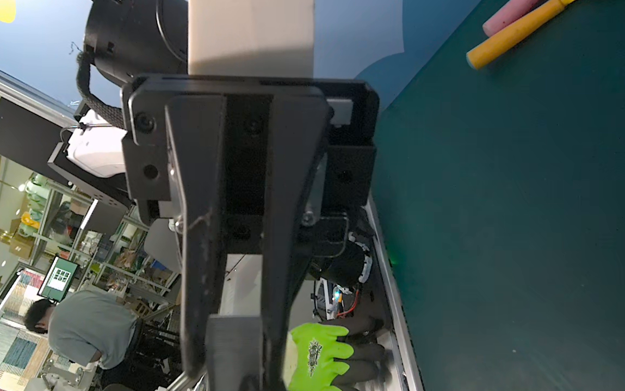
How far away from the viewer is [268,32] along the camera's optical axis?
12.1cm

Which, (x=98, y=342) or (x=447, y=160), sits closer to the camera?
(x=447, y=160)

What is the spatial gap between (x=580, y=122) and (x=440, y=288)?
200mm

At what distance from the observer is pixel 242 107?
0.115 meters

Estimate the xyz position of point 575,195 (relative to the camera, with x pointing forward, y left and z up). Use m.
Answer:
(0.365, -0.226, 0.000)

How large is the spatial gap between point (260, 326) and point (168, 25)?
0.154 metres

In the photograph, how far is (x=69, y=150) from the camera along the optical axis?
1.151 feet

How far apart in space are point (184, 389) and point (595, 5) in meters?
0.996

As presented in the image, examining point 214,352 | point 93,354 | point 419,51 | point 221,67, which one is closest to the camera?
point 214,352

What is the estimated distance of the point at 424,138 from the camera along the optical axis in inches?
22.46

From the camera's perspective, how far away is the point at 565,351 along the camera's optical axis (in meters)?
0.321

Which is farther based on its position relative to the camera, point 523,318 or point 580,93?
point 580,93

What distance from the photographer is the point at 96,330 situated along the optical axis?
7.780ft

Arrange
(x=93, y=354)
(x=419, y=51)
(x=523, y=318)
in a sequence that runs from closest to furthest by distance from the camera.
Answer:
(x=523, y=318) < (x=419, y=51) < (x=93, y=354)

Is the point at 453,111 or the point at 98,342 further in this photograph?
the point at 98,342

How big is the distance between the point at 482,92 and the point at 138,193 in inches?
18.98

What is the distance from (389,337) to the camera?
465mm

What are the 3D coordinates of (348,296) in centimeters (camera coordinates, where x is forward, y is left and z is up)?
(53.6, -4.6, -13.2)

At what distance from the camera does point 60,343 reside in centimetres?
225.3

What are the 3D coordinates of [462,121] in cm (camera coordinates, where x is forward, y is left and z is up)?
(51.9, -19.1, 9.2)

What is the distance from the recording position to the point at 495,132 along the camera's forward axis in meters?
0.467

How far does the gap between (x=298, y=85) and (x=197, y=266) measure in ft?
0.227

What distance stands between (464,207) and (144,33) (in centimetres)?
39.3
